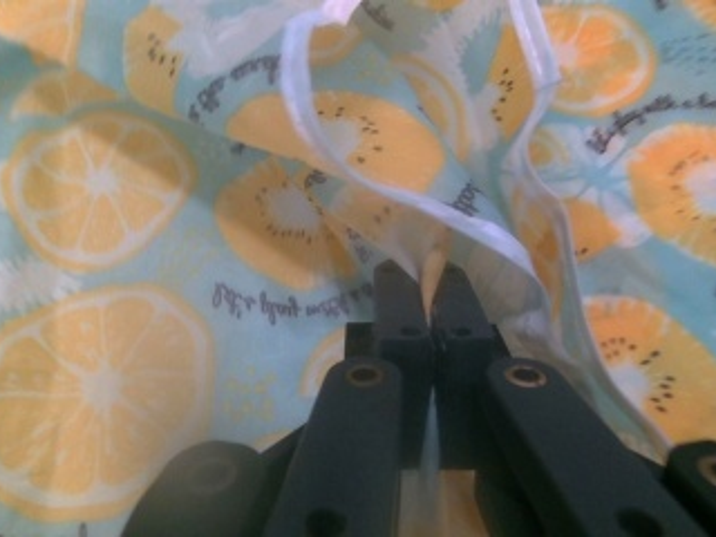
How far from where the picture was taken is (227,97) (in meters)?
0.109

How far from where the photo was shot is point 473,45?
12.8cm

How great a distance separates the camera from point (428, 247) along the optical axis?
10.4cm

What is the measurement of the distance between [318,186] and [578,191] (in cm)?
7.2

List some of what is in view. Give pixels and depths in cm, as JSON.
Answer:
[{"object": "white-edged strap", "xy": [406, 202], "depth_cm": 10.0}, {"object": "fabric", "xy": [432, 294], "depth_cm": 9.4}]

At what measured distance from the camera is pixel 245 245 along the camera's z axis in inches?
4.53

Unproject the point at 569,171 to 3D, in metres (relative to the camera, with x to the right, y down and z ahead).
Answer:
(0.060, -0.027, 0.135)

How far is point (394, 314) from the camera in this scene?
8.5cm

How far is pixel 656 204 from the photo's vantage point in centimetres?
13.4

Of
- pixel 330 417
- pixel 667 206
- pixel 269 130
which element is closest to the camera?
pixel 330 417

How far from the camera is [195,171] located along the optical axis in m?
0.120

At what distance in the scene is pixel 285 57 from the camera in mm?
111

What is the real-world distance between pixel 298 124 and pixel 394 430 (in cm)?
7.4

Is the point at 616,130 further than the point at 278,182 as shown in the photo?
Yes

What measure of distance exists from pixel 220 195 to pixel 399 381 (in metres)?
0.073

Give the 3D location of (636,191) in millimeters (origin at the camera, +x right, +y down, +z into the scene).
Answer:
(79, -22, 136)

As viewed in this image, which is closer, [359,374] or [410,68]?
[359,374]

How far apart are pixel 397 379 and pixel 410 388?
1.1 centimetres
